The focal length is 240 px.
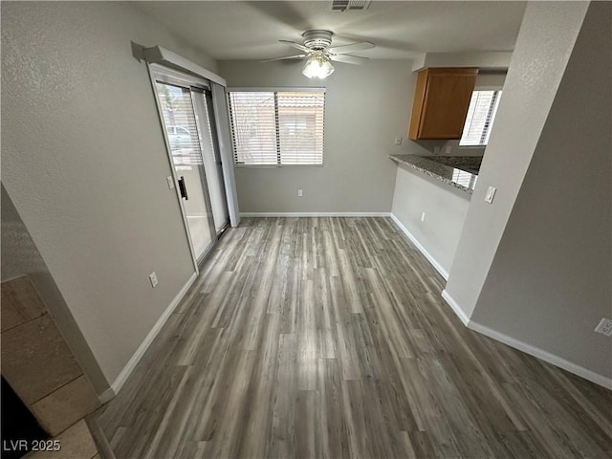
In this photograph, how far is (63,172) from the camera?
115cm

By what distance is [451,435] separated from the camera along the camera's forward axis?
4.19 ft

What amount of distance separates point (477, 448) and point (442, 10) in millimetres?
2859

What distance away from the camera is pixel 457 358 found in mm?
1708

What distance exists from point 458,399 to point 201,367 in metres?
1.69

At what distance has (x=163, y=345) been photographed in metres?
1.81

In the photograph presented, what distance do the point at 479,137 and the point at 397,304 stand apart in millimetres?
3349

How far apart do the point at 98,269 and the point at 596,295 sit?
2944 mm

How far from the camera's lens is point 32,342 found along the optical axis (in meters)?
0.78

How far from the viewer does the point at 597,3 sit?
3.41 feet

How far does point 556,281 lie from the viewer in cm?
152

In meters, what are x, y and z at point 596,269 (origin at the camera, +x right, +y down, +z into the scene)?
(1.70, 0.23, 1.38)

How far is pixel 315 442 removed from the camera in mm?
1251

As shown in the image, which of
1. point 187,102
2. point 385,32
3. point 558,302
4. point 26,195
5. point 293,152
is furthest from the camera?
point 293,152

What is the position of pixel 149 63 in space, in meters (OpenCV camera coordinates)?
(-1.20, -1.28, 1.81)

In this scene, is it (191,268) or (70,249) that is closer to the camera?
(70,249)

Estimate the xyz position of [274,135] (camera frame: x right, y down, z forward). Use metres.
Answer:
(-0.50, -1.51, 3.78)

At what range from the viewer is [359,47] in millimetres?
2084

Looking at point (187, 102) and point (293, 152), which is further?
point (293, 152)

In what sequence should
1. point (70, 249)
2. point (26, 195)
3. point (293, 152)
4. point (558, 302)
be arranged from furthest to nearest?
point (293, 152)
point (558, 302)
point (70, 249)
point (26, 195)

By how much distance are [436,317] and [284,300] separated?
137 cm

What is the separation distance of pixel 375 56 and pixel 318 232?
2.55 m

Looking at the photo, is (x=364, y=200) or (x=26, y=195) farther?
(x=364, y=200)
